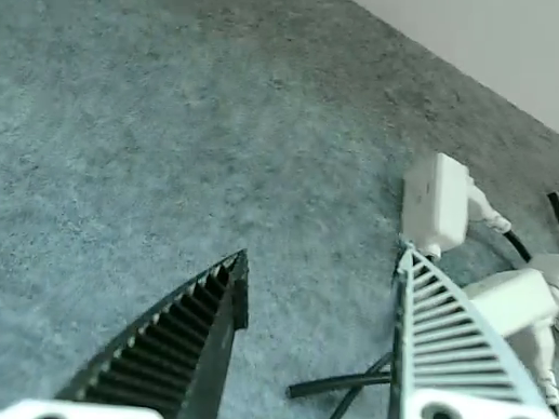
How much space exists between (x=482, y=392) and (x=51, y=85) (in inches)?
9.45

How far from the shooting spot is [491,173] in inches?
13.39

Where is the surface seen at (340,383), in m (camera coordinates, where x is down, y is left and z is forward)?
(0.071, -0.025, 0.202)

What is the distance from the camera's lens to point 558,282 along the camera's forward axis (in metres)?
0.258

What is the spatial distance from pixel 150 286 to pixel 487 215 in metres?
0.191

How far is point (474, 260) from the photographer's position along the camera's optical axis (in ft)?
0.935

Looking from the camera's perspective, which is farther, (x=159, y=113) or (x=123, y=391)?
(x=159, y=113)

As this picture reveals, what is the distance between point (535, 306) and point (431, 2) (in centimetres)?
24.0

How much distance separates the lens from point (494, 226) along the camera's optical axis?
0.287 meters

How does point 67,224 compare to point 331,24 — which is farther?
point 331,24

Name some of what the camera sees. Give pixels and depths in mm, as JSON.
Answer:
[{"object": "socket block", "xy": [435, 202], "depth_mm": 255}]

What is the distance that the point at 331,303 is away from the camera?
9.25 inches

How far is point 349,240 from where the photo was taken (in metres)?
0.261

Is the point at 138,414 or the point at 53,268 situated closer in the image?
the point at 138,414

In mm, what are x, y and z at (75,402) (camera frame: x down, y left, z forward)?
(31, 33, 80)

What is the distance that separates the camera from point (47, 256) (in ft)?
0.652

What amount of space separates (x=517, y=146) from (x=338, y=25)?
0.164 m

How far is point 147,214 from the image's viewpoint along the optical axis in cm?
22.6
